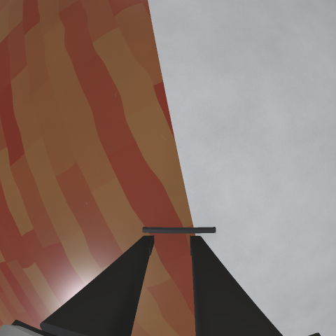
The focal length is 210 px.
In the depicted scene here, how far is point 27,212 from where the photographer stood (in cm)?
15.3

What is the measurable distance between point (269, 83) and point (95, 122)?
0.419ft

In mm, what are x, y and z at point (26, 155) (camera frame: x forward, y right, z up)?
(152, -125, 11)

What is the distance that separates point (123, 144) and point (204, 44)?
0.303 ft

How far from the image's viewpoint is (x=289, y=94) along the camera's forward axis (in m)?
0.12

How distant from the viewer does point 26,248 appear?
15.5 cm

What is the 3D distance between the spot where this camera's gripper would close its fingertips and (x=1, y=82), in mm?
231

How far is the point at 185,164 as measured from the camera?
0.434 feet

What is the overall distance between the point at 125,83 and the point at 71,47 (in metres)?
0.07

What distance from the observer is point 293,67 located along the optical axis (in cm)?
12.0

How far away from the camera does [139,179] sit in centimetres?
13.7

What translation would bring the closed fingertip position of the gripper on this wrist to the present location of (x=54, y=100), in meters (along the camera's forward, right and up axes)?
(0.015, -0.097, 0.102)

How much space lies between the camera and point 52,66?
0.15 meters

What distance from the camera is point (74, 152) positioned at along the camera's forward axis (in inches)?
5.68

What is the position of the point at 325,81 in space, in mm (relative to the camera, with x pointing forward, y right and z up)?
(116, 120, 68)

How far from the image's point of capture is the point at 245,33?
0.408 ft

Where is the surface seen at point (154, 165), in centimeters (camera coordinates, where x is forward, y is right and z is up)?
(13.6, -0.9, 0.2)

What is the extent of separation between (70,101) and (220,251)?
158 mm

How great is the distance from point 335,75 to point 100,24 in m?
0.20

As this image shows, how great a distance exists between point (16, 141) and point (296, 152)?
0.23m
